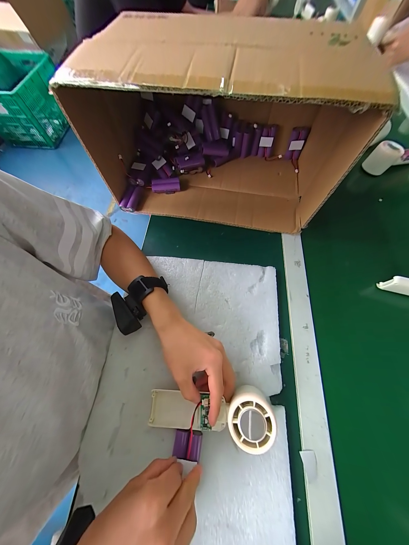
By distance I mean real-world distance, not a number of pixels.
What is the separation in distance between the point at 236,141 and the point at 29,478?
0.65m

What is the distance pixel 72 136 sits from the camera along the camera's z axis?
1.52m

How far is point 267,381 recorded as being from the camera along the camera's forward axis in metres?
0.27

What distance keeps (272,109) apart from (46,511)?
775 millimetres

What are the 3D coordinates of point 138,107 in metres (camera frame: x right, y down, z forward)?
(-0.148, -0.371, 0.389)

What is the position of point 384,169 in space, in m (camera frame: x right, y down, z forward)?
(0.462, -0.263, 0.445)

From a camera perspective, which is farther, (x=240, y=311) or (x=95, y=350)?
(x=240, y=311)

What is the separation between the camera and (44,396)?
7.04 inches

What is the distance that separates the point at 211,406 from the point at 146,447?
4.59 inches

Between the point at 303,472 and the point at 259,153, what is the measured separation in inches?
24.89

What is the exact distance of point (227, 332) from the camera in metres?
0.29

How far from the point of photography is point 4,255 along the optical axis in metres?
0.17

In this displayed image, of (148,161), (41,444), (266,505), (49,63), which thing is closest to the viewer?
(41,444)

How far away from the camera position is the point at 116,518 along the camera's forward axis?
14.7 centimetres

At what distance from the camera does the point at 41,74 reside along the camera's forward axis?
1.35 metres

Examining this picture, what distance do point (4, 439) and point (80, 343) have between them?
92mm

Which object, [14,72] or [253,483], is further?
[14,72]

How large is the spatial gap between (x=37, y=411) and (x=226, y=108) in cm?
59.5

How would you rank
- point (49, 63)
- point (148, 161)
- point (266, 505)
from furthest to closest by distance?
point (49, 63) > point (148, 161) > point (266, 505)

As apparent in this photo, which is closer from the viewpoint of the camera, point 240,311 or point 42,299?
point 42,299

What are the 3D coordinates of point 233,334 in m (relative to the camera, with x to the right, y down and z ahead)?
(0.049, 0.105, 0.293)

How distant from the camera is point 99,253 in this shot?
0.968 ft

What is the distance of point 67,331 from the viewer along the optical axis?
0.684ft
